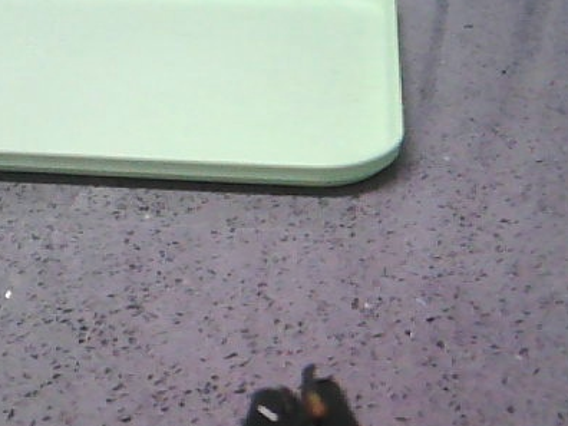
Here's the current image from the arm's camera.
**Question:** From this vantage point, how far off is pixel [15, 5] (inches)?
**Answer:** 18.9

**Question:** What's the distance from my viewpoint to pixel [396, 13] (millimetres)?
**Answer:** 440

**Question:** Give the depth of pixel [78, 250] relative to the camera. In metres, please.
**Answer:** 0.246

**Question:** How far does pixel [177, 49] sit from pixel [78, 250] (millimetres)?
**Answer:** 197

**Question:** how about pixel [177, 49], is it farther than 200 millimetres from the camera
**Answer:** yes

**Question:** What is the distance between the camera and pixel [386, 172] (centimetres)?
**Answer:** 29.2

